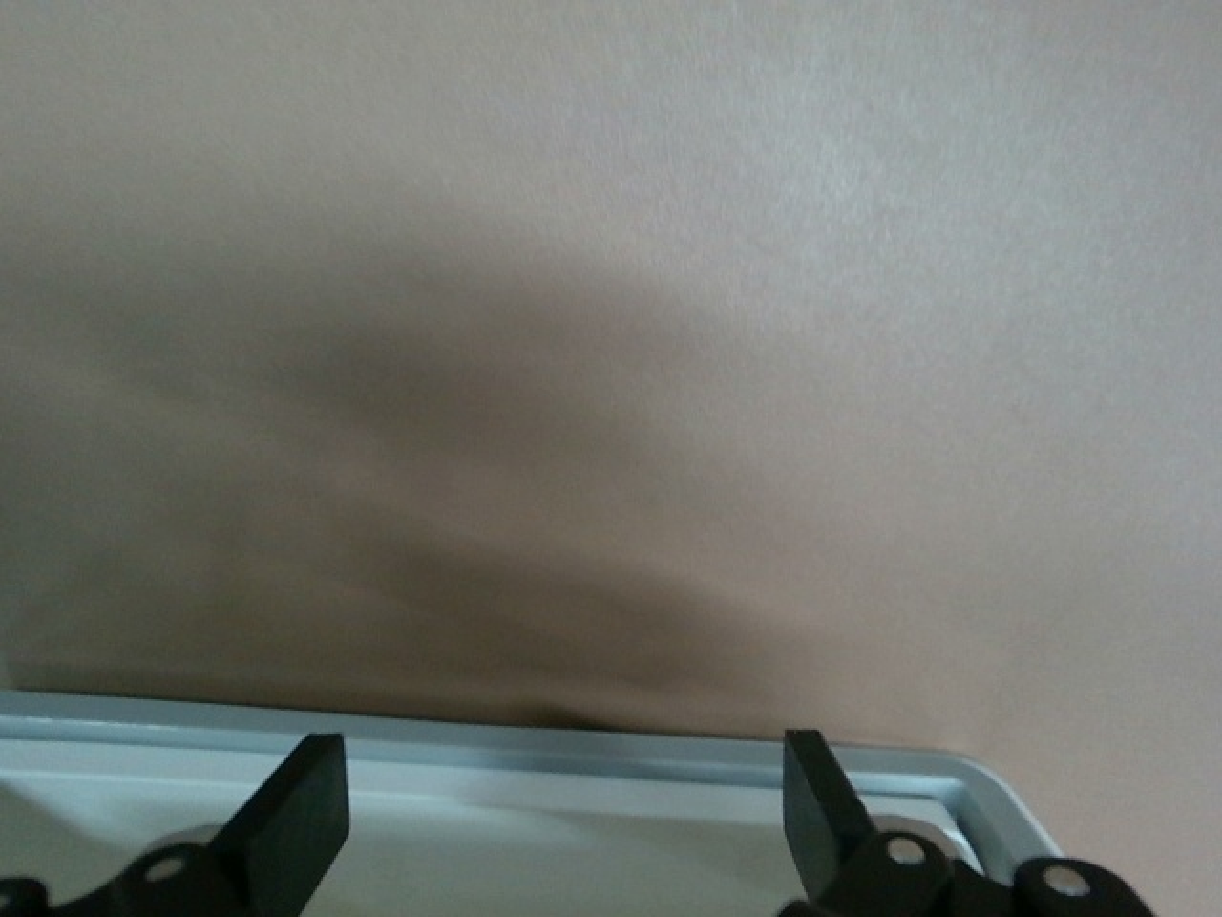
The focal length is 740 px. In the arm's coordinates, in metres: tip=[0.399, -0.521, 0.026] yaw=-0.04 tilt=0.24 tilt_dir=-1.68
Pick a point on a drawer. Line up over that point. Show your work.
Drawer: pixel (573, 824)
Going straight down, the gripper lands at: (578, 670)
Gap right in the picture ≈ -0.001 m
Gap up in the picture ≈ -0.027 m
Picture right, in the arm's axes = (cos(yaw), sin(yaw)) = (cos(-0.04), sin(-0.04)) = (0.999, -0.040)
Picture up, in the arm's axes = (-sin(yaw), cos(yaw)) = (0.040, 0.999)
Move = gap right * picture right + gap up * picture up = -0.001 * (0.999, -0.040) + (-0.027) * (0.040, 0.999) = (-0.002, -0.027) m
Goal = tip + move = (0.399, -0.521) + (-0.002, -0.027) = (0.397, -0.548) m
Distance to move = sqrt((-0.002)^2 + (-0.027)^2) = 0.027 m
Lined up already (within 0.02 m)? 0.027 >= 0.02, so no
